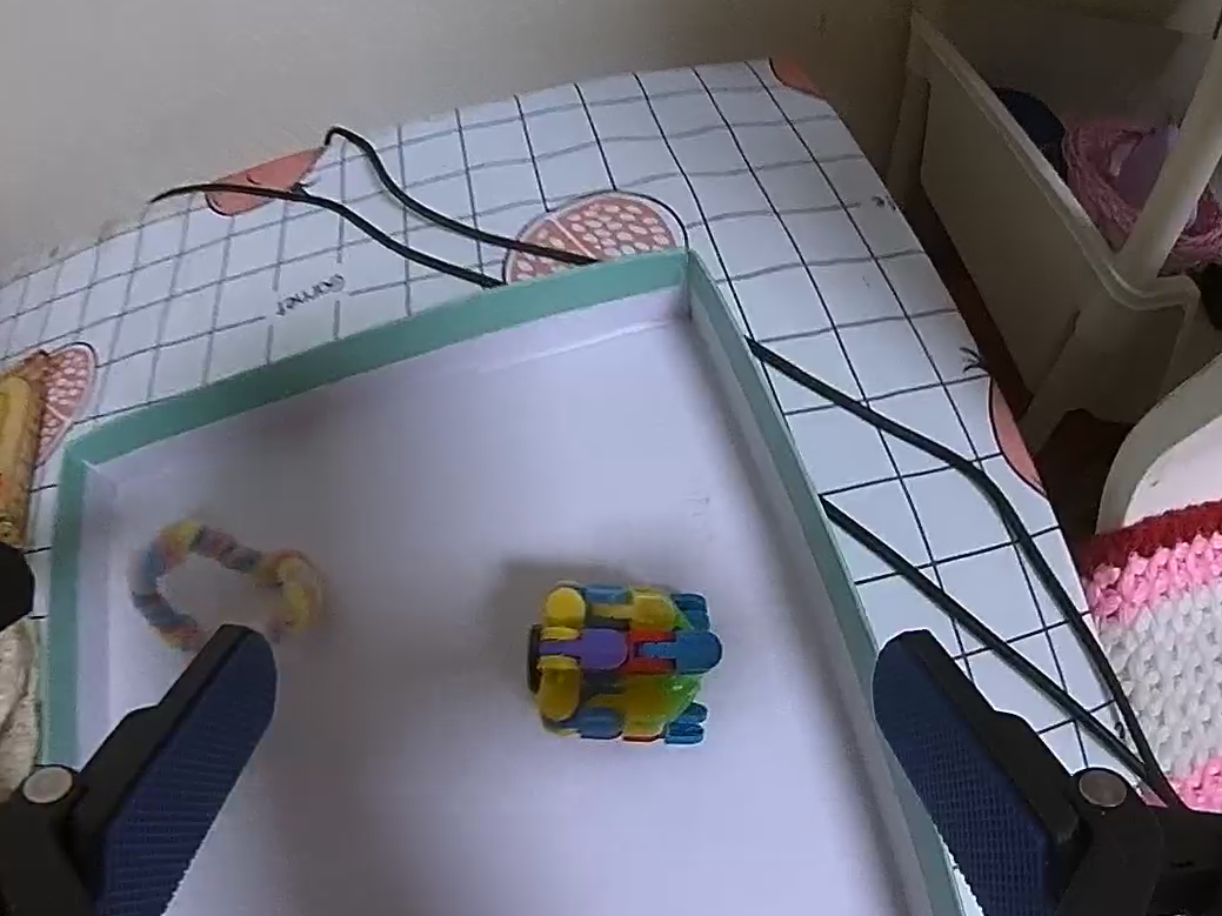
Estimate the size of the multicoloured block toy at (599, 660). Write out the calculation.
True span ≈ 4.0 cm
Edge pixels: (528, 656), (710, 668)
Apparent span = √((710 - 528)² + (668 - 656)²) = 182 px
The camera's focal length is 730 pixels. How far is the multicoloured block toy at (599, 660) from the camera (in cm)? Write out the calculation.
Distance from the camera = focal length · true span / apparent span = 730 · 4.0 / 182 = 16.0 cm
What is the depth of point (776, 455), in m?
0.188
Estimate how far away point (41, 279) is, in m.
0.322
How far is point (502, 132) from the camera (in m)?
0.312
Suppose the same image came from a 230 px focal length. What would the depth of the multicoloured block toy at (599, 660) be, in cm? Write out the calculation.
Distance from the camera = focal length · true span / apparent span = 230 · 4.0 / 182 = 5.1 cm
